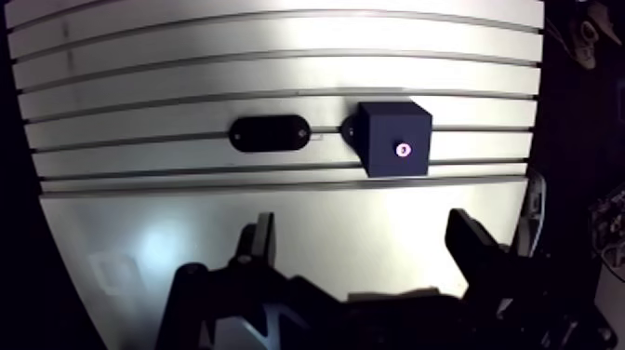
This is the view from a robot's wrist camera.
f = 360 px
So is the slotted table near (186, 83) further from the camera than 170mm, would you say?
yes

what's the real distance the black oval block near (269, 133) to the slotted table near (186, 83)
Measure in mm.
126

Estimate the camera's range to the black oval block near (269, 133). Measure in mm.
441

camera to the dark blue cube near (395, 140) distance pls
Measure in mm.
391

